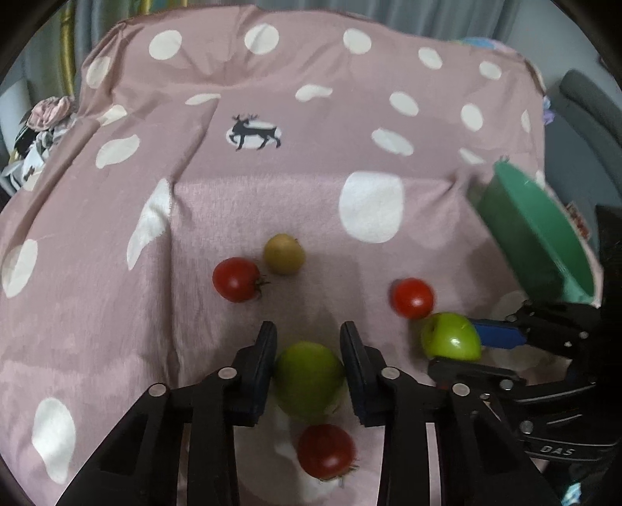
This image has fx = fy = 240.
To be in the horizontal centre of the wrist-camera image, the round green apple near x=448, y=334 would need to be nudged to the left.
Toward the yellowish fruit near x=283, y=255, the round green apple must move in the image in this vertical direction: up.
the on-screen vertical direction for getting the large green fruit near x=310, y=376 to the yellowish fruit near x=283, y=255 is up
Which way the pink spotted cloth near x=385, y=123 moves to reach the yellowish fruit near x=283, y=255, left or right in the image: left.
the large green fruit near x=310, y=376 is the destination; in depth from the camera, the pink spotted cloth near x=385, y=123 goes closer
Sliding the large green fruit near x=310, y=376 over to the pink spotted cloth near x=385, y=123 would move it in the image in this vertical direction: up.
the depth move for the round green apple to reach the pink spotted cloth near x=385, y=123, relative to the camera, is farther
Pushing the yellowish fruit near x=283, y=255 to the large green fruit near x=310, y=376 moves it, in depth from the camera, closer
